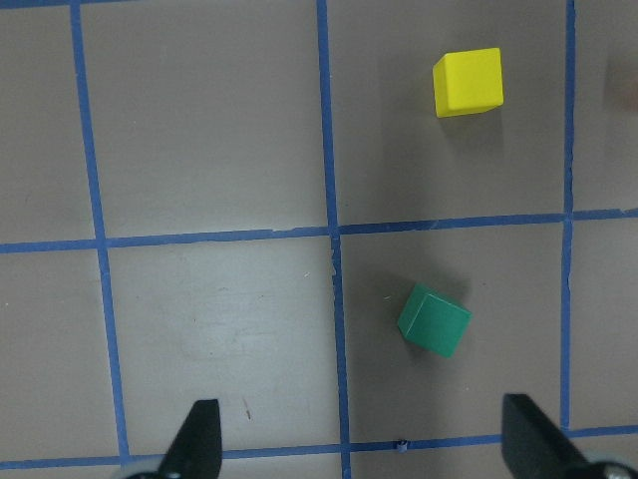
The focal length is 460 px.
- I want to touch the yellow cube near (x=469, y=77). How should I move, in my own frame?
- Right 12.0 cm, up 17.7 cm and forward 27.2 cm
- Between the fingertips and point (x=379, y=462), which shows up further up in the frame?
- The fingertips
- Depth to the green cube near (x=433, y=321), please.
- 43.8 cm
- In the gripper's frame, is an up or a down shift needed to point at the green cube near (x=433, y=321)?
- Down
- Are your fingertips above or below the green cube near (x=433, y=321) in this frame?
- Below
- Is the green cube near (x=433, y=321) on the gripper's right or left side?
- Right
